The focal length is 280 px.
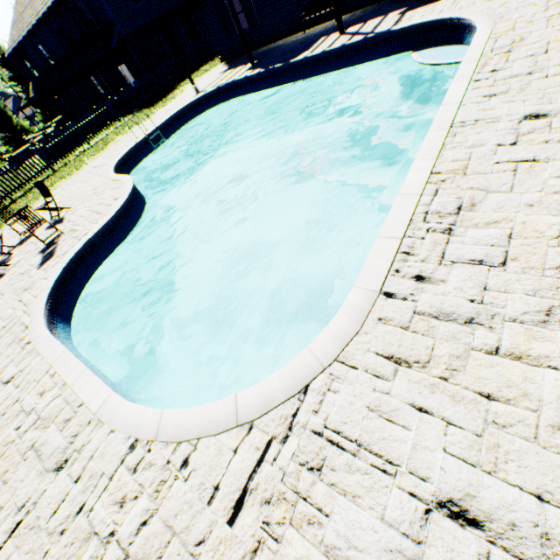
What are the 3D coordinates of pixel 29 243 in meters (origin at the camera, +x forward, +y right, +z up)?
(9.08, -8.13, 1.18)

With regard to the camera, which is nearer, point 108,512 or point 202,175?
point 108,512

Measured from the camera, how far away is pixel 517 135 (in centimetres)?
388

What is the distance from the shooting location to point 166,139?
1355 centimetres

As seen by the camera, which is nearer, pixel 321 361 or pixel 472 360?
pixel 472 360

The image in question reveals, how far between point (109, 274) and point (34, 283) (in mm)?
1608

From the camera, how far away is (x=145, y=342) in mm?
7809

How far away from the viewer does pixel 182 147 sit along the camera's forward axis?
1427cm

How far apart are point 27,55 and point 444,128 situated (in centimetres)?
4121

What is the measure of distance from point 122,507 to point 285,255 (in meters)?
6.23

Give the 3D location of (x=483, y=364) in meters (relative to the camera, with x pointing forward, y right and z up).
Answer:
(2.32, 1.68, -0.70)

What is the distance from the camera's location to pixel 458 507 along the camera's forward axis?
6.10 feet

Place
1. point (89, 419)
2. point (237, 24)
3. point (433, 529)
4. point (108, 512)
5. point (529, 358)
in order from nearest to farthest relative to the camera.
point (433, 529)
point (529, 358)
point (108, 512)
point (89, 419)
point (237, 24)

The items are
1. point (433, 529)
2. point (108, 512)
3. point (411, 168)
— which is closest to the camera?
point (433, 529)

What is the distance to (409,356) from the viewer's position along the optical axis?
2570 millimetres

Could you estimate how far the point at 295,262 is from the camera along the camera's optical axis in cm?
760

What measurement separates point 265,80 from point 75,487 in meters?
14.5

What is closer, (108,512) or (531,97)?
(108,512)

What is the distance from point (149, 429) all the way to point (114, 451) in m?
0.48

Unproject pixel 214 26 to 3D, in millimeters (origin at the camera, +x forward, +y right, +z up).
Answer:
(16594, -3863, 15012)

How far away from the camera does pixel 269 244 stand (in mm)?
8516

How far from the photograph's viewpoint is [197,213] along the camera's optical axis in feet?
38.2

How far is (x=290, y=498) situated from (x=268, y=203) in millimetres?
9035
